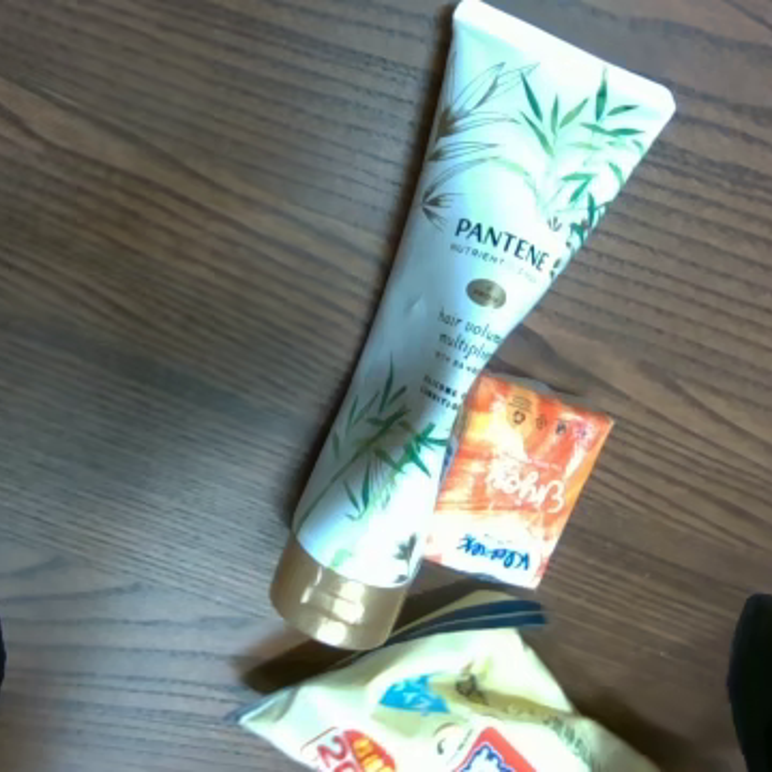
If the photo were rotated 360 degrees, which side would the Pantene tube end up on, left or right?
right
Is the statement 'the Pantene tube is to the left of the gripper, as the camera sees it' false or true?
false
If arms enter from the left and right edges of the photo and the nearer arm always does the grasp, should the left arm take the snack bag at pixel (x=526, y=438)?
no
